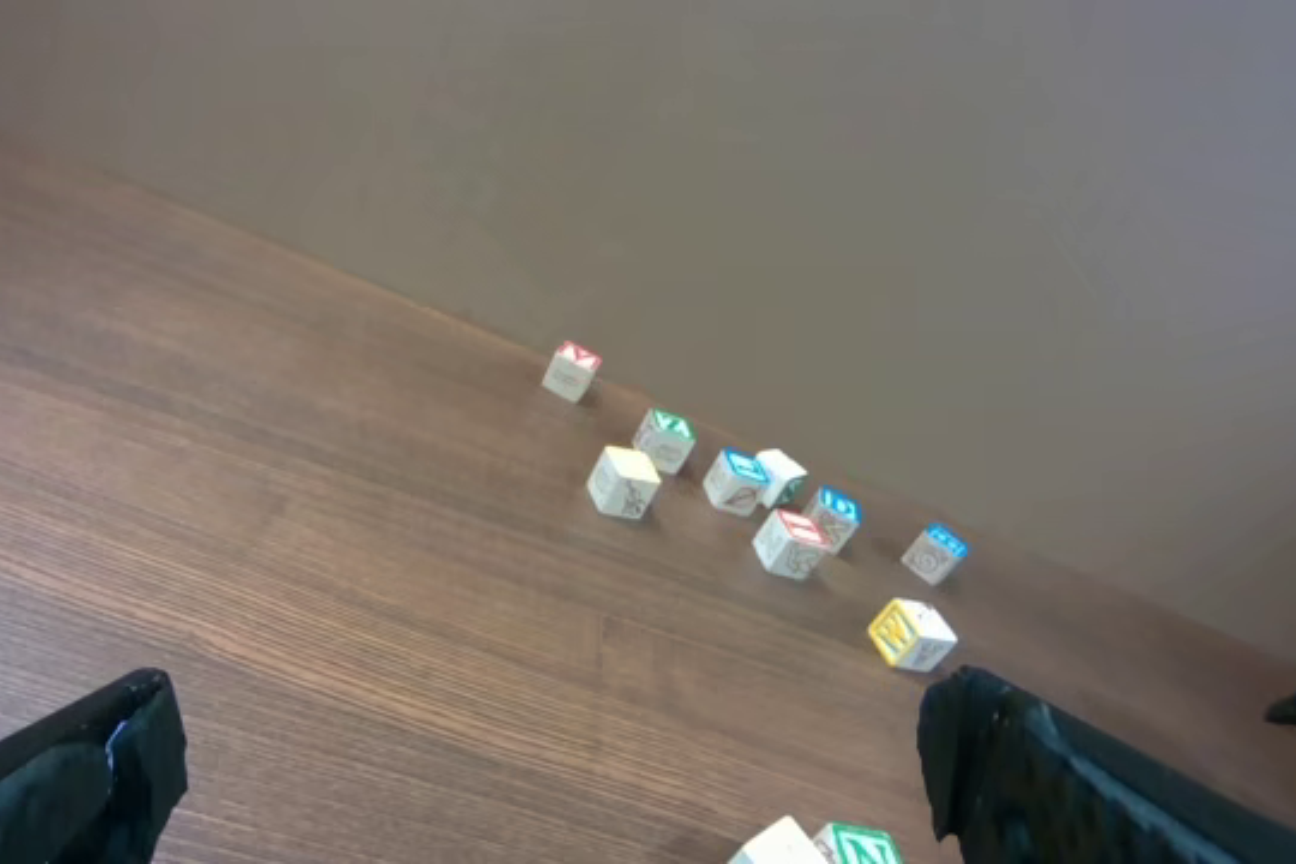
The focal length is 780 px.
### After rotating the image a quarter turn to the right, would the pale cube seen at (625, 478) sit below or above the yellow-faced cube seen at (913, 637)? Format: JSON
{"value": "above"}

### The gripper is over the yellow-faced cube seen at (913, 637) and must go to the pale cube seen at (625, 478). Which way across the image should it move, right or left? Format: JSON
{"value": "left"}

